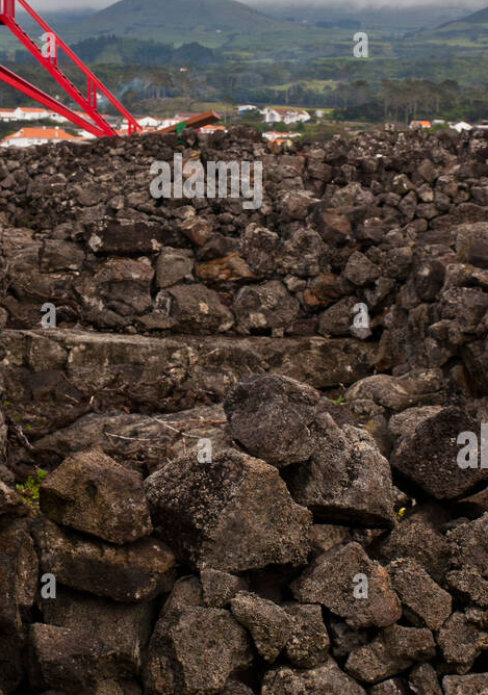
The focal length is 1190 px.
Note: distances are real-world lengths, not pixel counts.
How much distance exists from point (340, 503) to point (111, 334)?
386 inches

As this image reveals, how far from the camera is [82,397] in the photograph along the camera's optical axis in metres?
13.0

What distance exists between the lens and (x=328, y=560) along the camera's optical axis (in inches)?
261

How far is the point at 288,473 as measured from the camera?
6869mm

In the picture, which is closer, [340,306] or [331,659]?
[331,659]

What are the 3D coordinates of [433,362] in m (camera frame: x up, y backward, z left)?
(-0.14, -11.82, -1.86)

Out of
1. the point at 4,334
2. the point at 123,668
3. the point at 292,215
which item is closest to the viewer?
the point at 123,668

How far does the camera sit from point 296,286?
16716mm

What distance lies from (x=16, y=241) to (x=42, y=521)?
11.8 metres

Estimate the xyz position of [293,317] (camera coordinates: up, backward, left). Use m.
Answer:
(0.42, -16.59, -0.69)

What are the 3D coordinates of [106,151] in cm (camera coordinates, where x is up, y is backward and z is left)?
(324, -1948, 228)

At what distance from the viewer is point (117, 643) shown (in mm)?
6500

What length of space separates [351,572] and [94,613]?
55.3 inches

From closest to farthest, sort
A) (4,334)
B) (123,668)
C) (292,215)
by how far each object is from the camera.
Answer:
(123,668)
(4,334)
(292,215)

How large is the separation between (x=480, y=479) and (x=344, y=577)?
988 mm

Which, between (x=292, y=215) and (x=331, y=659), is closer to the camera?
(x=331, y=659)

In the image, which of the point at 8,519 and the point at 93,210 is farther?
the point at 93,210

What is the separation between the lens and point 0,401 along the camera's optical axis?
11.6m

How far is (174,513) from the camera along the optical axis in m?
6.65

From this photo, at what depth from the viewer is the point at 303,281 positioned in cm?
1671

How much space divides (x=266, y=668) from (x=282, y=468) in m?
1.06

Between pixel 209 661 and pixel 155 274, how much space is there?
11.2m

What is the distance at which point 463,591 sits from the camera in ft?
21.9
